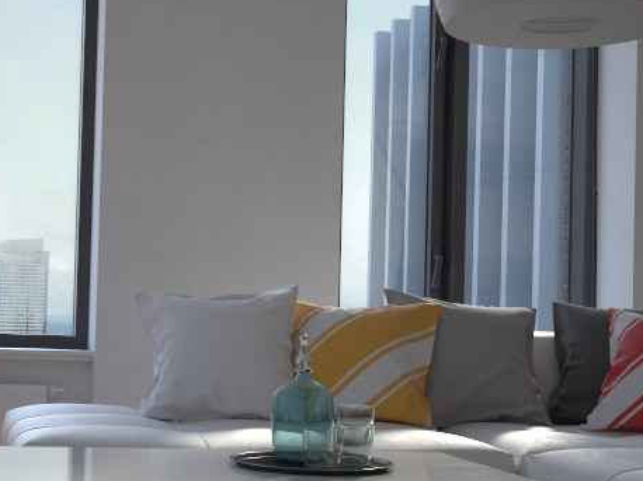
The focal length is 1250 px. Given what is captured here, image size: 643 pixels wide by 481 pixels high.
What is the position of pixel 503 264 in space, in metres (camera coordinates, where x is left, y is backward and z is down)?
(-0.83, -5.89, 0.11)

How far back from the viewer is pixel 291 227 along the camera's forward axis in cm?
515

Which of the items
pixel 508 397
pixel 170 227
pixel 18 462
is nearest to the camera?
pixel 18 462

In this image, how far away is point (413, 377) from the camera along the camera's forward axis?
3926 millimetres

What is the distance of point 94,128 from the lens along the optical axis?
5277 millimetres

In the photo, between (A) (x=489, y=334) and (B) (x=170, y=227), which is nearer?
(A) (x=489, y=334)

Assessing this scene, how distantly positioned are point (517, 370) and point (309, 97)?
1.64m

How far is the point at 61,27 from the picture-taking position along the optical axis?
17.7ft

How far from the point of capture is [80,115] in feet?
17.6

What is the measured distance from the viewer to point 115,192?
4959 millimetres

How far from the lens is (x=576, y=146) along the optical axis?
5.98 m

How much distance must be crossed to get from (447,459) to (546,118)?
347cm

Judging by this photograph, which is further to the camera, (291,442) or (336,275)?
(336,275)

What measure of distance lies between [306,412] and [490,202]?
137 inches

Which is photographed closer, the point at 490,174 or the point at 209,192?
the point at 209,192

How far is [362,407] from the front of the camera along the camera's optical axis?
262cm

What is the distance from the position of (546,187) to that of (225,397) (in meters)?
2.64

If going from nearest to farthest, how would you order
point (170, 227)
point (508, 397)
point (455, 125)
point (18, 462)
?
1. point (18, 462)
2. point (508, 397)
3. point (170, 227)
4. point (455, 125)

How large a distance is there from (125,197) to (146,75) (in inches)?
19.9

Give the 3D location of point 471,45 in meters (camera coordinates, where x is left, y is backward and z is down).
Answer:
(-0.68, -5.91, -0.90)

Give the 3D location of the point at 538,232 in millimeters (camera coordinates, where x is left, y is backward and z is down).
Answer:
(-994, -5944, -36)

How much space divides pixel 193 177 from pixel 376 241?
1.06 meters

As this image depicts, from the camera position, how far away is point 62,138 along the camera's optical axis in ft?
17.6
